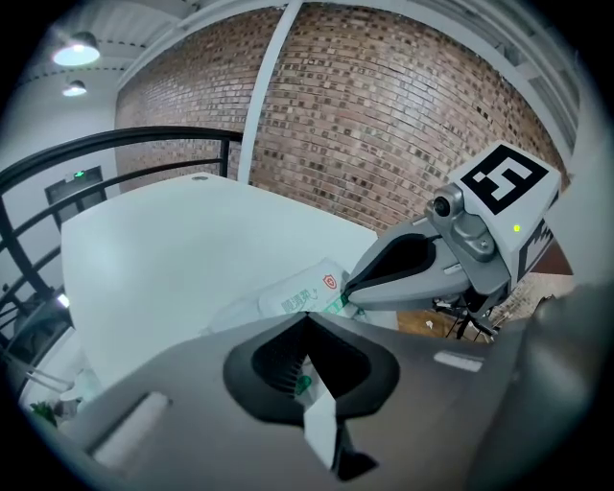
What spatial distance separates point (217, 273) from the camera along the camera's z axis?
19.6 centimetres

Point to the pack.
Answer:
(301, 297)

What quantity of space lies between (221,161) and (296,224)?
1069 mm

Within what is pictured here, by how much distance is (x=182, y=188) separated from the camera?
384 millimetres

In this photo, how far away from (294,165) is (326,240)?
3.109 feet

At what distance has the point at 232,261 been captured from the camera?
225 mm

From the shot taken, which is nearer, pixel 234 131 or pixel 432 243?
pixel 432 243

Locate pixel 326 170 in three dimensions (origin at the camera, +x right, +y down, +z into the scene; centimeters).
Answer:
(14.4, -54.9, 103.0)

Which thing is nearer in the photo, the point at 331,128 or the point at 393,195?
the point at 331,128

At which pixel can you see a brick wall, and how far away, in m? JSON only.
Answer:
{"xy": [383, 124], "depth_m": 0.763}

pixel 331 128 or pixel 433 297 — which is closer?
pixel 433 297

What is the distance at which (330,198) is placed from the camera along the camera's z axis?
1126 mm

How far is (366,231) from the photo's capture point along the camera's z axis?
1.580ft

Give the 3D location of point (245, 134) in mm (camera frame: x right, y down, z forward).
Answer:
(-463, -799, 882)

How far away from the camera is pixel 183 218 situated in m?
0.27

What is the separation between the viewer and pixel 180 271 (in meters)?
0.17

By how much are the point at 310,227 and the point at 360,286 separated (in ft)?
0.93

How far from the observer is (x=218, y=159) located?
94.3 centimetres

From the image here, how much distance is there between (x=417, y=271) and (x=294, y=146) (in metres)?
1.20
